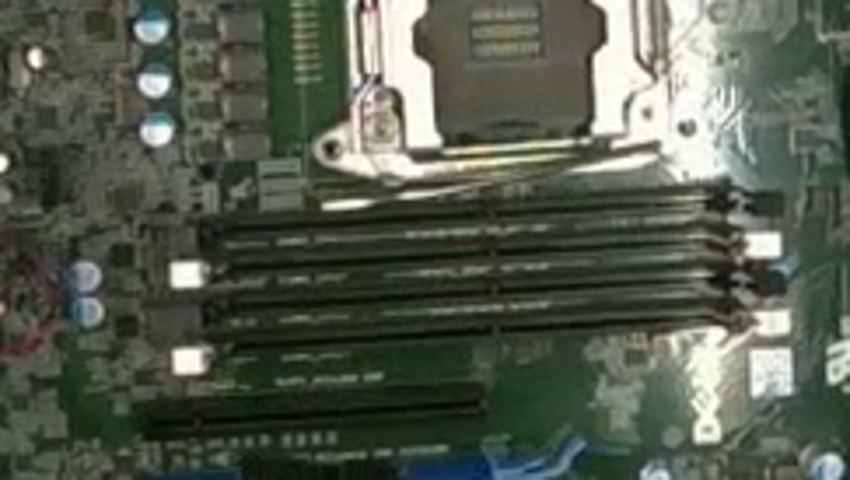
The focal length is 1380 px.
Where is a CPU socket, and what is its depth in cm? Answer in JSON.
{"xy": [501, 12], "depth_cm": 36.0}
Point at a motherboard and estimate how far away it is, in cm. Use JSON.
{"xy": [372, 71], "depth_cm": 35.8}
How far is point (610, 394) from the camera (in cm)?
36.7
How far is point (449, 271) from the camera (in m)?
0.363
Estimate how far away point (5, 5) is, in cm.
35.9
